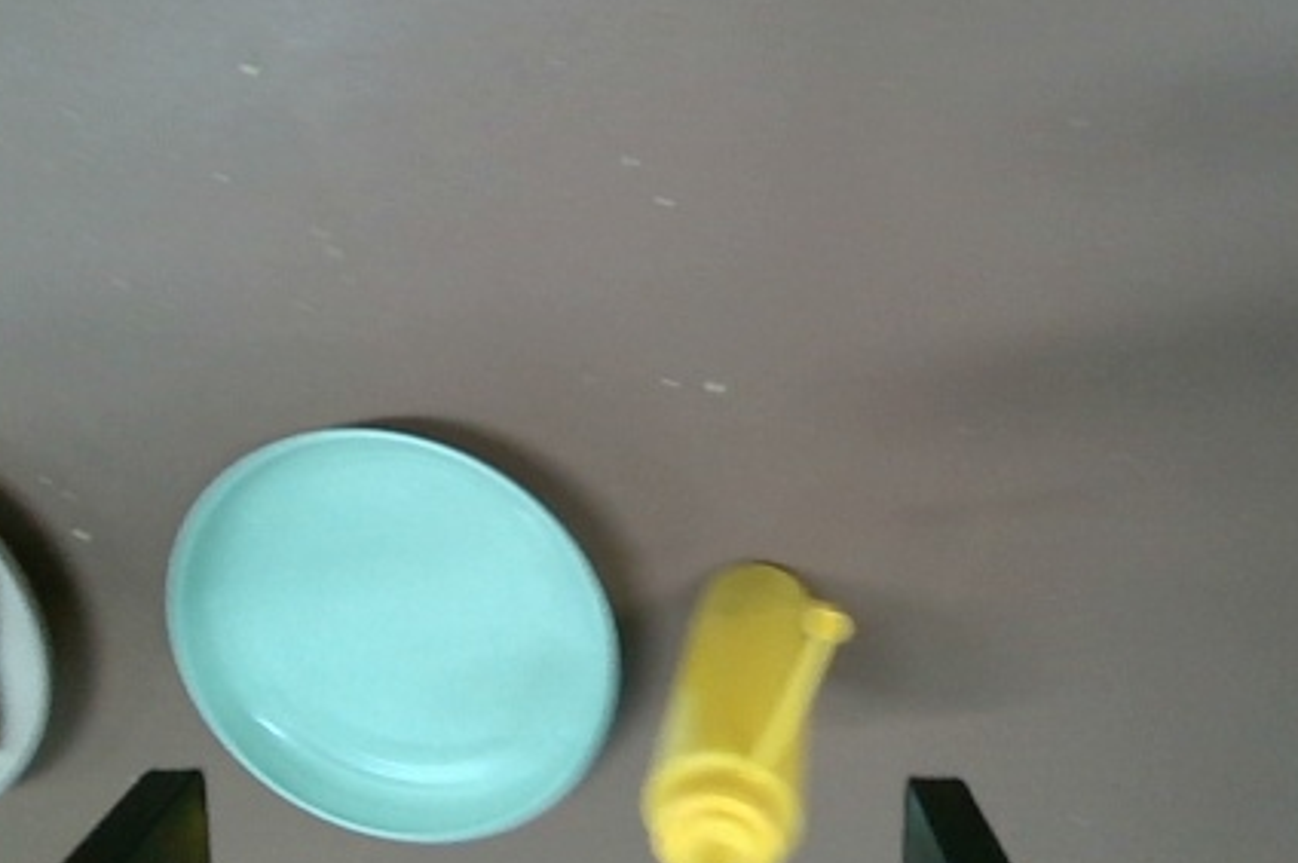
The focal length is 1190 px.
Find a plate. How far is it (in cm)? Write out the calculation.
Location: (390, 628)
Edge pixels: (173, 562), (609, 707)
Size in the image = sqrt((609 - 173)**2 + (707 - 562)**2) = 459 px
True size ~ 19.9 cm
Distance = focal length * true size / size in the image = 1190 * 19.9 / 459 = 51.6 cm
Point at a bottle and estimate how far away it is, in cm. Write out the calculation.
Location: (724, 781)
Edge pixels: (661, 725), (803, 765)
Size in the image = sqrt((803 - 661)**2 + (765 - 725)**2) = 148 px
True size ~ 4.8 cm
Distance = focal length * true size / size in the image = 1190 * 4.8 / 148 = 38.6 cm
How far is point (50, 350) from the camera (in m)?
0.520
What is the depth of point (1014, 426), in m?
0.461
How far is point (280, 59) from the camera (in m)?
0.465
